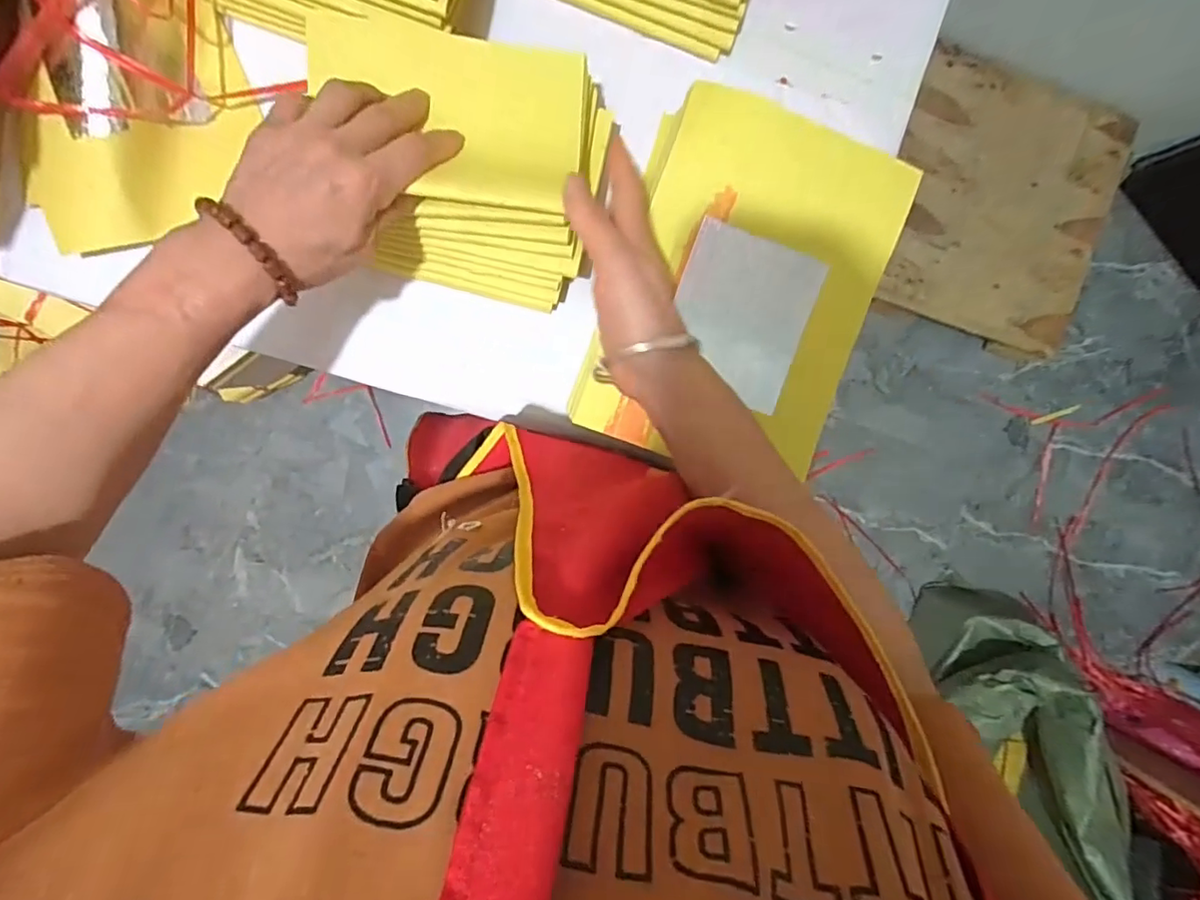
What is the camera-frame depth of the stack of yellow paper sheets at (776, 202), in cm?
36.9
